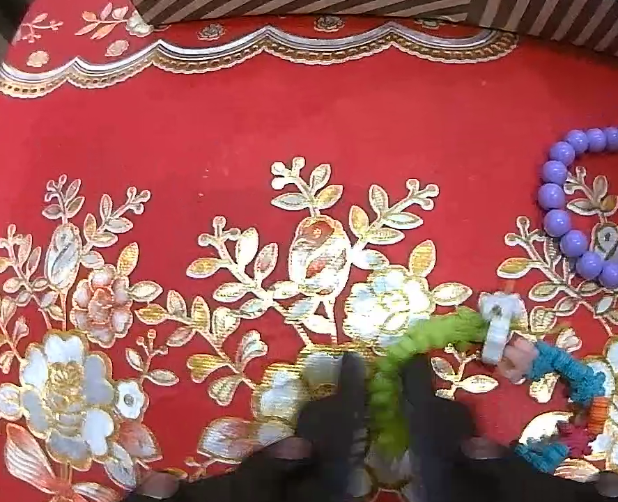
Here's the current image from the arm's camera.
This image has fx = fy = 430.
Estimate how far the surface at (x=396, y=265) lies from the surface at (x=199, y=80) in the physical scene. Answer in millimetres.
109
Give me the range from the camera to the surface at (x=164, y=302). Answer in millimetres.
142
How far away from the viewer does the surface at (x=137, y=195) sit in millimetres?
153
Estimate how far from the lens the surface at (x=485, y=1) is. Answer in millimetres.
137
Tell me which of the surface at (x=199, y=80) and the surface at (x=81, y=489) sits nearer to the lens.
surface at (x=81, y=489)
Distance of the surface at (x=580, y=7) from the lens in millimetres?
123
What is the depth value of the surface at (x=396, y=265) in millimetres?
134
